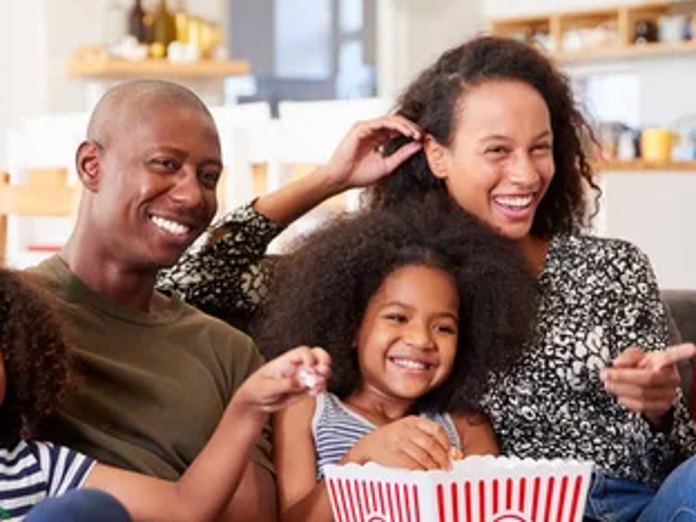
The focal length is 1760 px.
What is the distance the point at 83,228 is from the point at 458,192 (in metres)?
0.53

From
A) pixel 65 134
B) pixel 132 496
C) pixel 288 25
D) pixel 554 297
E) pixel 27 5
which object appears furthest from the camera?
pixel 288 25

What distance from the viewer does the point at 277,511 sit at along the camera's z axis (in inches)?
83.7

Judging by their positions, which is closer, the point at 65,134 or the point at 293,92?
the point at 65,134

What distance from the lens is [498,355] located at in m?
2.25

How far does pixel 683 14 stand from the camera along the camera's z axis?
8.63 meters

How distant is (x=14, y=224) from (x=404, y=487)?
3273 millimetres

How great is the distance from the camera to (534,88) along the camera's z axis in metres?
2.45

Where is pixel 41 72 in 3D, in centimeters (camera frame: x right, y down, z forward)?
(-131, -81, 759)

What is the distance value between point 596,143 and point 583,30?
270 inches

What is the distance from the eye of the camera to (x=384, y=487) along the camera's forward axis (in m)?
1.84

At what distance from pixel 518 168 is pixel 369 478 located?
67cm

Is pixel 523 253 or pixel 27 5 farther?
pixel 27 5

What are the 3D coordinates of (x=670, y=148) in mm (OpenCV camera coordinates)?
(1458, -509, 7987)

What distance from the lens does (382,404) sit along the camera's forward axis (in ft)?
7.24

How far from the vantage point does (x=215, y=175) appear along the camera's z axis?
7.38ft

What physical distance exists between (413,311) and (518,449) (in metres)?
0.24

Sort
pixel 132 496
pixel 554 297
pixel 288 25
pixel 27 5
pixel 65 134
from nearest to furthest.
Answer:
pixel 132 496, pixel 554 297, pixel 65 134, pixel 27 5, pixel 288 25

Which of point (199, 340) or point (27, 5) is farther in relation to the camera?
point (27, 5)

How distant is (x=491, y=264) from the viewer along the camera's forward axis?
2275 millimetres

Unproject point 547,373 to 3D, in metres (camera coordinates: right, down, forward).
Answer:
(0.26, 0.15, 2.29)

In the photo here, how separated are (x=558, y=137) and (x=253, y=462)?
2.35ft

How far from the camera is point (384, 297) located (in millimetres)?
2205
